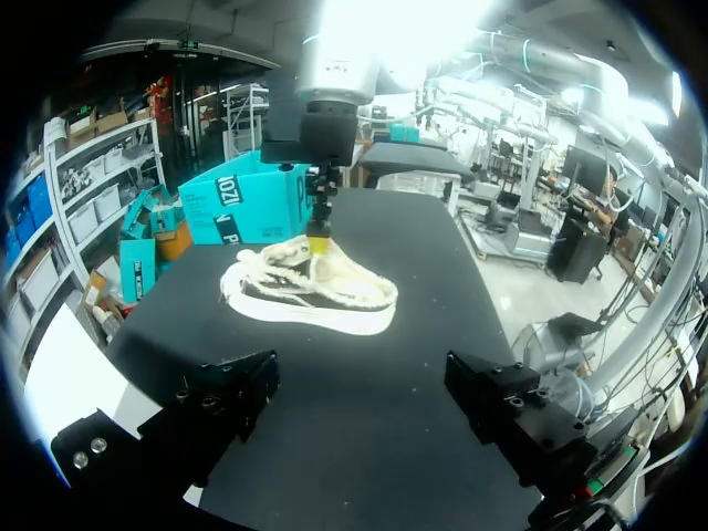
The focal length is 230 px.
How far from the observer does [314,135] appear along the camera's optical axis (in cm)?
22.0

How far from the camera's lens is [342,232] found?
523 mm

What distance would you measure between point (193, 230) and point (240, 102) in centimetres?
401.3

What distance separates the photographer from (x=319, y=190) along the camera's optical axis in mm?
248

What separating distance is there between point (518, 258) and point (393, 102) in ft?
15.315

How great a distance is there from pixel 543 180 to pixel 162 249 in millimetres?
3396

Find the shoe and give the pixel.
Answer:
(311, 292)

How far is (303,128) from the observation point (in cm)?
21.6

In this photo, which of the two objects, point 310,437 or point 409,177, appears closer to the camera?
point 310,437

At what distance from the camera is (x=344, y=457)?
17.8 cm

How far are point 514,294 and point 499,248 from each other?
1.672 feet

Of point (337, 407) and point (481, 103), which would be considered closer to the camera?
point (337, 407)

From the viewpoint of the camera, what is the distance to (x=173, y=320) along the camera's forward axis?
0.298m

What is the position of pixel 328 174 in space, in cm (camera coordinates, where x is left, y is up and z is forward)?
(3.6, 10.9, 24.2)

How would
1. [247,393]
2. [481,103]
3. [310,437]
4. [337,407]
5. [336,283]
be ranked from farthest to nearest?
[481,103], [336,283], [337,407], [310,437], [247,393]

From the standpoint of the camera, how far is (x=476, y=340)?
0.966ft

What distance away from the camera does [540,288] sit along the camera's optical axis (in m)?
1.502

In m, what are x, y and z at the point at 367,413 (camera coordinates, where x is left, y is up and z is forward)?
(-0.008, -0.151, 0.219)
